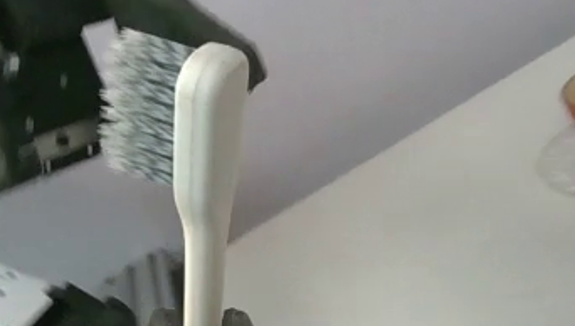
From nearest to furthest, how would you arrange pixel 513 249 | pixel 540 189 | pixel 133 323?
pixel 133 323, pixel 513 249, pixel 540 189

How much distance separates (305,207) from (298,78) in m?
0.149

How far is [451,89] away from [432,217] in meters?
0.263

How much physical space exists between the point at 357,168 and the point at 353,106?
9.1cm

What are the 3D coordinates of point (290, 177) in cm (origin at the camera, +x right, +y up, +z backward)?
(0.1, -1.8, -86.8)

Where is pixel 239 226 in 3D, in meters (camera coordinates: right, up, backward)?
(-0.059, -0.077, -0.874)

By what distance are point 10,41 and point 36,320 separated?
275 millimetres

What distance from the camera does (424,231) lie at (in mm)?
647

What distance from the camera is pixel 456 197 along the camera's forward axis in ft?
2.183

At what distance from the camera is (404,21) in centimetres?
83.3

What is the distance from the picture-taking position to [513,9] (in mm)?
859

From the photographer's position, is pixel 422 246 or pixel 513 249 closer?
pixel 513 249

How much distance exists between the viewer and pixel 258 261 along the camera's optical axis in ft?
2.423

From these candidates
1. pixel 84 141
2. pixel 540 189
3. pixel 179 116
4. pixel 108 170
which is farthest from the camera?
pixel 108 170

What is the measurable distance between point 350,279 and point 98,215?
0.341 m

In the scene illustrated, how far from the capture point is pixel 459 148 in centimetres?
73.1

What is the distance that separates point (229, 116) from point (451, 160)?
0.648 metres

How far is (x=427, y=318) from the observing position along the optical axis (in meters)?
0.551

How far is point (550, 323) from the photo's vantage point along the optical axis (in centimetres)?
49.3

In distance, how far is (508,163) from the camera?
67.1 cm

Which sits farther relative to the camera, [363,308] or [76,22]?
[363,308]

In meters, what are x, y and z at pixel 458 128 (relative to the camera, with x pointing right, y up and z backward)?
(0.171, 0.033, -0.764)

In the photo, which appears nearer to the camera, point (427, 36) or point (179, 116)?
point (179, 116)
